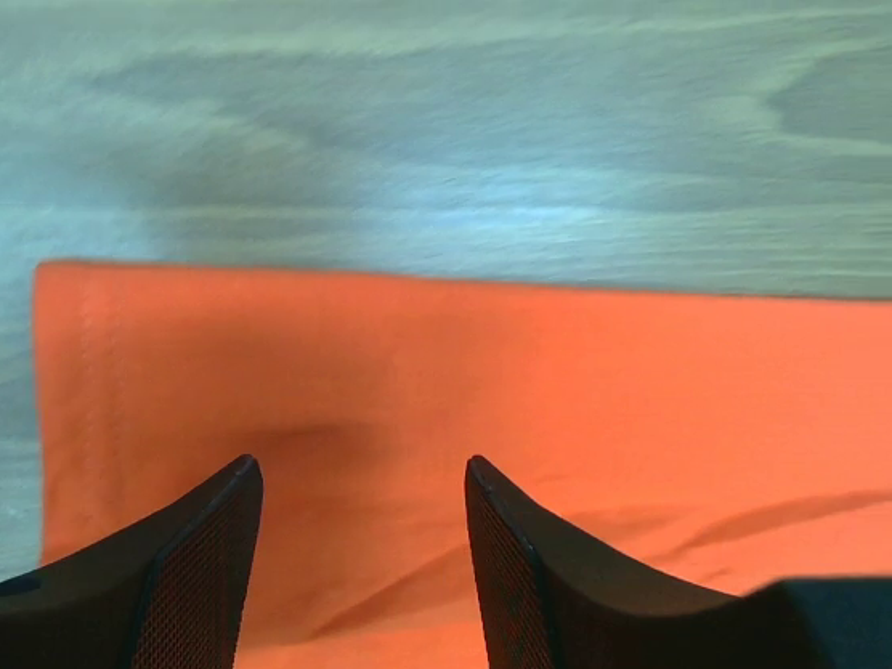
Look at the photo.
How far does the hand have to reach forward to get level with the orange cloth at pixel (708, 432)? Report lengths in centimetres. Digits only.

4.2

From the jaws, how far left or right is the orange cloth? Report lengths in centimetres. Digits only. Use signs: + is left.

-11.4

